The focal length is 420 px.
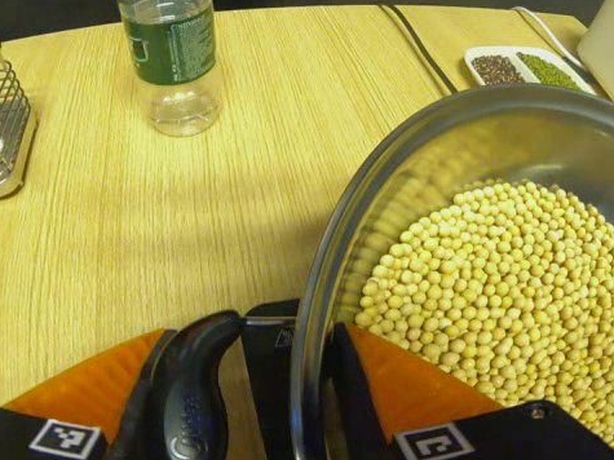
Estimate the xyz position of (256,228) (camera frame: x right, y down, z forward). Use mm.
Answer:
(-30, -1, 244)

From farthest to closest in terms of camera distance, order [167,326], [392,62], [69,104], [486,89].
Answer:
[392,62]
[69,104]
[167,326]
[486,89]

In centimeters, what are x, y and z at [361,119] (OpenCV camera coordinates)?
(4.2, -9.3, 30.0)

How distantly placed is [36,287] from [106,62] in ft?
0.826

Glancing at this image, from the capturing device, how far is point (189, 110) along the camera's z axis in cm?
26.7

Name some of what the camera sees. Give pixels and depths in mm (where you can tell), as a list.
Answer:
- water bottle [166,12]
- wooden table [8,270]: 216 mm
- steel pot [538,122]: 189 mm

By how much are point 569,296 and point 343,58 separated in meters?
0.291

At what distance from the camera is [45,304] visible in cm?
20.7

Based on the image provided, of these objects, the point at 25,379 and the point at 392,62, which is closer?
the point at 25,379

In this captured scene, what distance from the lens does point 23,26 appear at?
0.389 m

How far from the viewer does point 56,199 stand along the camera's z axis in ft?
0.803

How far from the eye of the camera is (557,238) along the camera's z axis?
20.8 cm

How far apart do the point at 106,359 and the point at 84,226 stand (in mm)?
152

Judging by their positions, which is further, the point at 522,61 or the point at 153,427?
the point at 522,61

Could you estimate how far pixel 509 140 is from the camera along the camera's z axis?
0.198 meters

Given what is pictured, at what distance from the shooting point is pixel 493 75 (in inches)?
12.64

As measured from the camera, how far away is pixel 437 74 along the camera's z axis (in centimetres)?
34.0

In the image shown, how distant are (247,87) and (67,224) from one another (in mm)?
186
